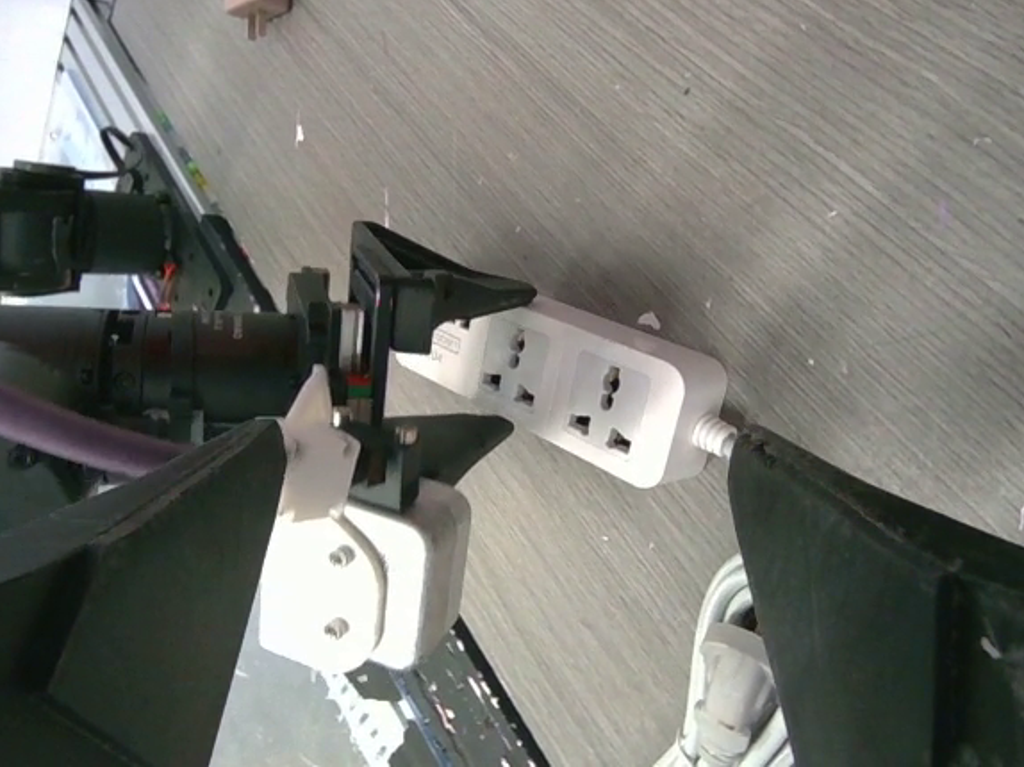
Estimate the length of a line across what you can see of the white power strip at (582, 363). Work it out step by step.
Real size ≈ 5.3 cm
Edge pixels: (546, 437), (605, 319)
Apparent size = √((605 - 546)² + (437 - 319)²) = 132 px
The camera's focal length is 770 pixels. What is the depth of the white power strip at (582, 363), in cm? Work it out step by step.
Distance from the camera = focal length × real size / apparent size = 770 × 5.3 / 132 = 30.9 cm
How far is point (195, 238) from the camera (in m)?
0.56
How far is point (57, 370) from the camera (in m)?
0.22
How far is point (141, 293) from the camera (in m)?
0.62
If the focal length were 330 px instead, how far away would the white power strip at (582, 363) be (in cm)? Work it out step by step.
Distance from the camera = focal length × real size / apparent size = 330 × 5.3 / 132 = 13.2 cm
